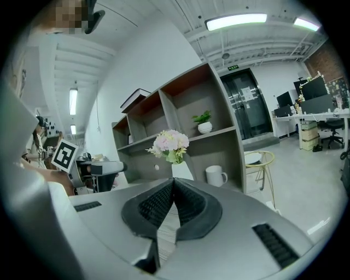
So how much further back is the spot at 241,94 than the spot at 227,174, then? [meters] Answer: 1.946 m
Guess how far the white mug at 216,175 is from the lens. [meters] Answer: 0.358 m
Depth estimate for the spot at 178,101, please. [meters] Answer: 0.478 m
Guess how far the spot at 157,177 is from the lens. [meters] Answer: 0.658 m
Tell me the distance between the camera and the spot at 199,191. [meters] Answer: 0.069 m
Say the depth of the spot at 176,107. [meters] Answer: 0.488 m
